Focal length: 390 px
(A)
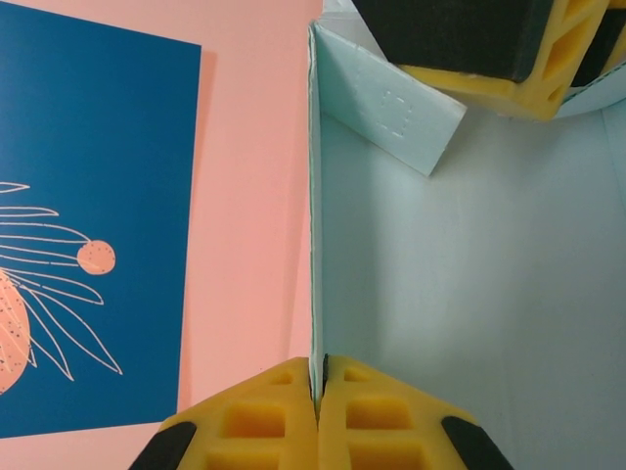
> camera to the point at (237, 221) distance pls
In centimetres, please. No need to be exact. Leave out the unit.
44
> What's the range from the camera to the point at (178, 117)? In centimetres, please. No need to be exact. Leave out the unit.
40
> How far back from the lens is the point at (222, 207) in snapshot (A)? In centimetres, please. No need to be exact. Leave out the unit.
43
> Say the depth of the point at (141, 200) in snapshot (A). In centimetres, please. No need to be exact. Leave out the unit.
40
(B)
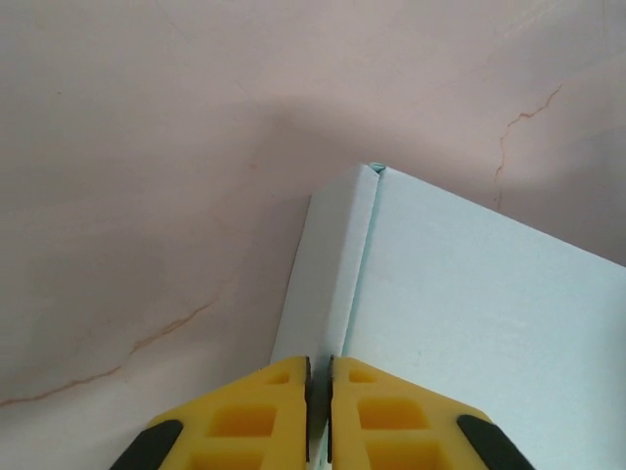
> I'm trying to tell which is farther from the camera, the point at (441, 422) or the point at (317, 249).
point at (317, 249)
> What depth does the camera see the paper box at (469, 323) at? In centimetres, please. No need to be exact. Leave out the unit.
11
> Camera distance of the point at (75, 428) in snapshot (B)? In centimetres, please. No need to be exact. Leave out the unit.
10
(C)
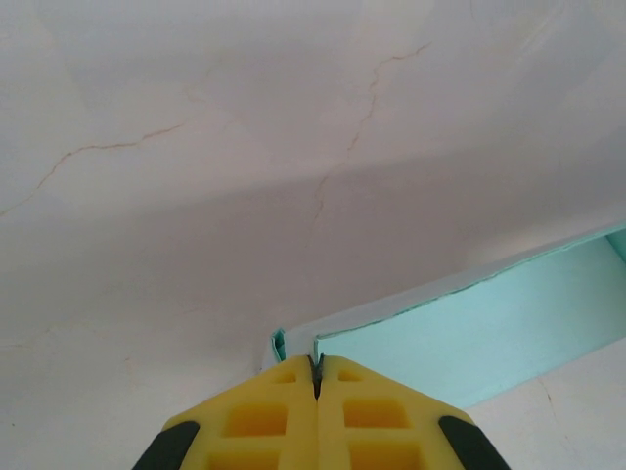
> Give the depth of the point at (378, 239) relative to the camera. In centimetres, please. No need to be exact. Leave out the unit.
26
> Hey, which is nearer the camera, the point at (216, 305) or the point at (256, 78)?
point at (216, 305)
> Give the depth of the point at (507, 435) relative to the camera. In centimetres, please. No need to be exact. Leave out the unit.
22
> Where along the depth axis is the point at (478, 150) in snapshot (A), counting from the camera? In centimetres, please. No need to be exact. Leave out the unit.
11
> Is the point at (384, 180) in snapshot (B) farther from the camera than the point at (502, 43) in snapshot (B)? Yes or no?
No.
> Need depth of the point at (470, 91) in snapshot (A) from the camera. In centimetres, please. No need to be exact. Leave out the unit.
8
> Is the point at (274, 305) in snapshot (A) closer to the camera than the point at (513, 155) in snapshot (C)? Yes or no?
No.
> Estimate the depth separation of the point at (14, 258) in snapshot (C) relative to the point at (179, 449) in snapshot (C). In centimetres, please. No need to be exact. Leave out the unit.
15
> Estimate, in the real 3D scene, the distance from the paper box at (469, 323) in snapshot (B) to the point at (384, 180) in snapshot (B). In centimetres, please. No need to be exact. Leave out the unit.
5
